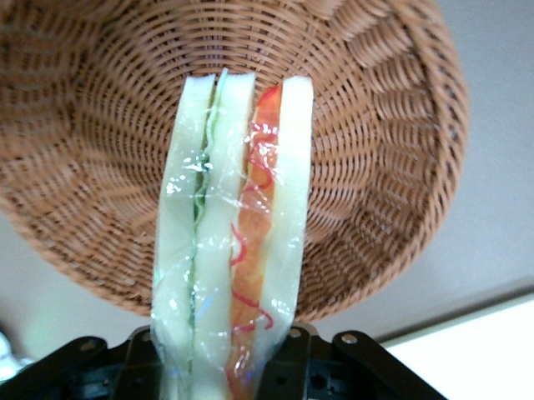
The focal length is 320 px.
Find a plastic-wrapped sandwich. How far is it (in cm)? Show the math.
Pixel: (234, 196)
Endpoints: (157, 230), (303, 244)
Size in the image = sqrt((303 - 157)^2 + (244 - 230)^2) = 147 px
Real size ≈ 5.0 cm
Distance = focal length * real size / size in the image = 320 * 5.0 / 147 = 10.9 cm
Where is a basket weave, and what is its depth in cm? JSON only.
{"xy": [93, 71], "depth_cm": 19.9}
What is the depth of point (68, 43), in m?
0.181
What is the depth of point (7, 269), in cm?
31.9
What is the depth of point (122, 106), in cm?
21.1
